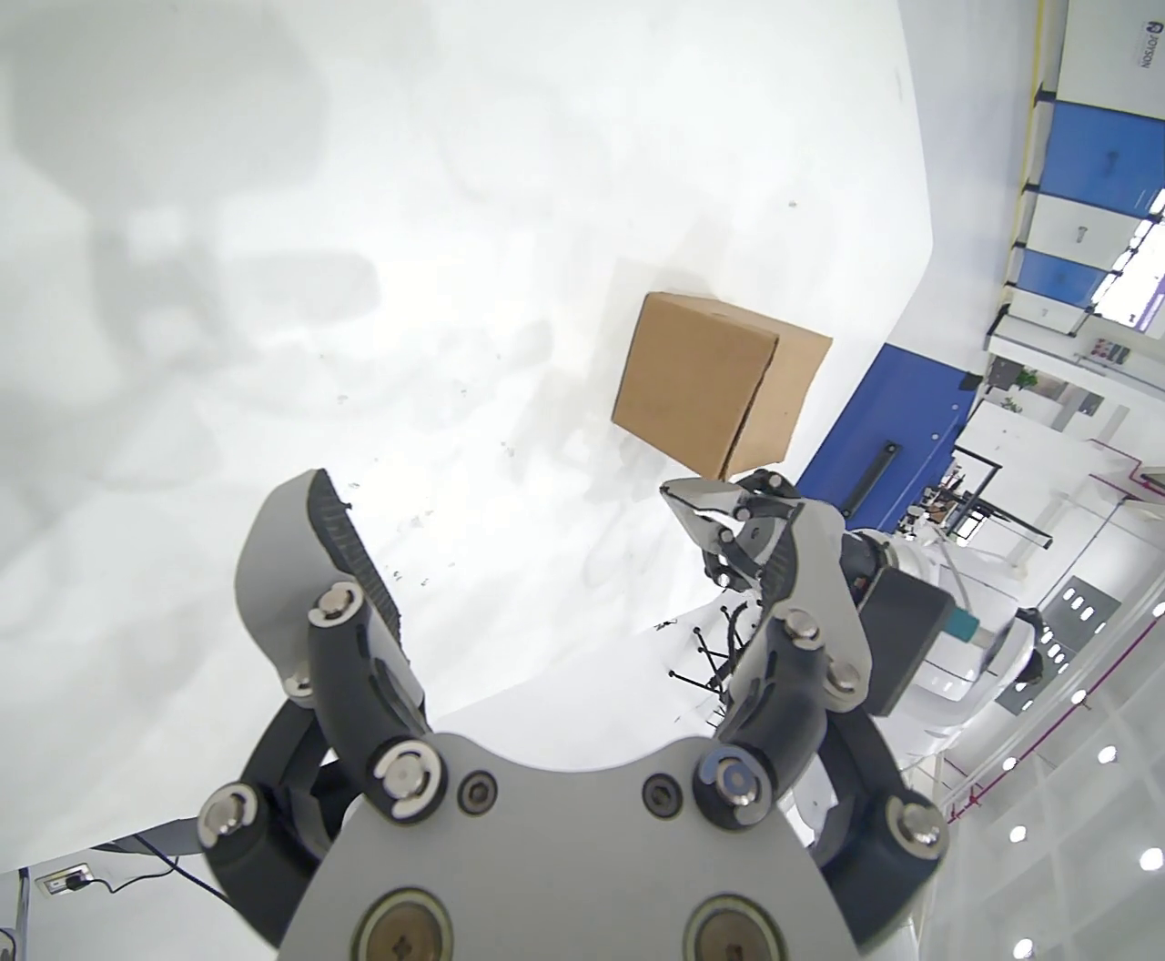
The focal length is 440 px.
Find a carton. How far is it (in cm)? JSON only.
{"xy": [710, 401], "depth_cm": 23.6}
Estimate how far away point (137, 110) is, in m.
0.094
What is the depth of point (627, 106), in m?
0.177
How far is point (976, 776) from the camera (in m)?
5.040
